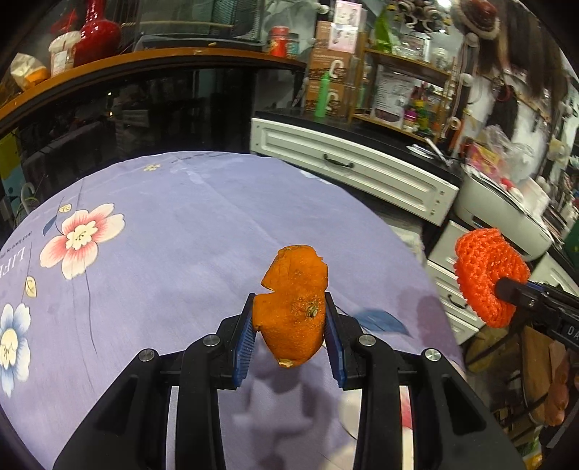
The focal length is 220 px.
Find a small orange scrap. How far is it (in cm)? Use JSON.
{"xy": [288, 315], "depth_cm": 9.4}
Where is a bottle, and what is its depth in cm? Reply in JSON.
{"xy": [324, 82], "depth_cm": 67.7}
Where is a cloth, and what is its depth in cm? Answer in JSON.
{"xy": [153, 248], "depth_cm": 21.3}
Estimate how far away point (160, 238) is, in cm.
22.7
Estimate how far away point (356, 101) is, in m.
0.758
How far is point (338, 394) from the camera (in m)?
0.130
